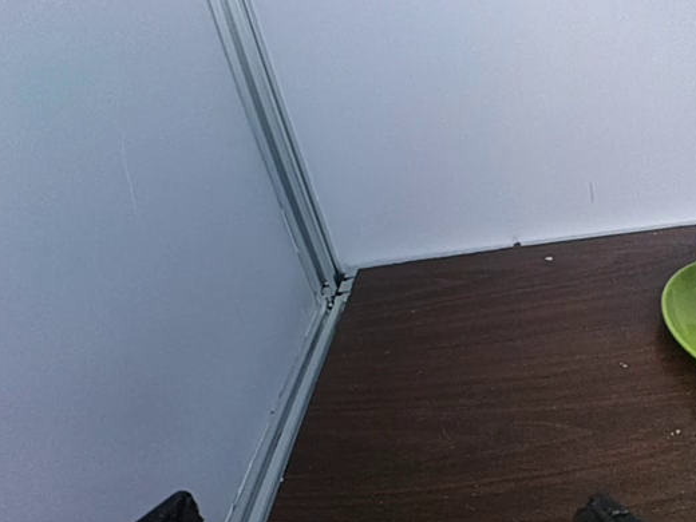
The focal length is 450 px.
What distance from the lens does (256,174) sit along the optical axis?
1.448 ft

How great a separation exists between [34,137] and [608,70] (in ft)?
1.547

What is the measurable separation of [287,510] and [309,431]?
0.221 feet

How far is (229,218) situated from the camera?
38.5 cm

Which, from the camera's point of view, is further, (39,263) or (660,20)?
(660,20)

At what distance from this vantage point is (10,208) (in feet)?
0.598

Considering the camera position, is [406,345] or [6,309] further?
[406,345]

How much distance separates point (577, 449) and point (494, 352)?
4.30 inches

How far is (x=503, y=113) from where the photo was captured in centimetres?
41.5

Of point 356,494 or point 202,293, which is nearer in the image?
point 356,494

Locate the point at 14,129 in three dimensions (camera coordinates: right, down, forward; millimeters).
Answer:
(-175, -71, 186)

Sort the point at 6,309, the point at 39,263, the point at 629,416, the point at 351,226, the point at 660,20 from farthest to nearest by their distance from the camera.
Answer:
the point at 351,226 > the point at 660,20 > the point at 629,416 > the point at 39,263 > the point at 6,309

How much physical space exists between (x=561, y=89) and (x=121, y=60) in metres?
0.387

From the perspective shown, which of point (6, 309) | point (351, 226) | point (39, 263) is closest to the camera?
point (6, 309)

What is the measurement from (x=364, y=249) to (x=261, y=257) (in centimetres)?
14.3

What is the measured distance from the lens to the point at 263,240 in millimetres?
432

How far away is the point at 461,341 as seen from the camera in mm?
345

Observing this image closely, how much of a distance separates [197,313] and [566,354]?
27.2cm

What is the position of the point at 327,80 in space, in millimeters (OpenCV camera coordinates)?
(-23, -187, 443)

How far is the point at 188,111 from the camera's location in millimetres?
343

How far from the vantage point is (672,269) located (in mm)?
332

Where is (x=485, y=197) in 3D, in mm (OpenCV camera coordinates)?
(145, -69, 462)

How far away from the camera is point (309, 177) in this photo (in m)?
0.497
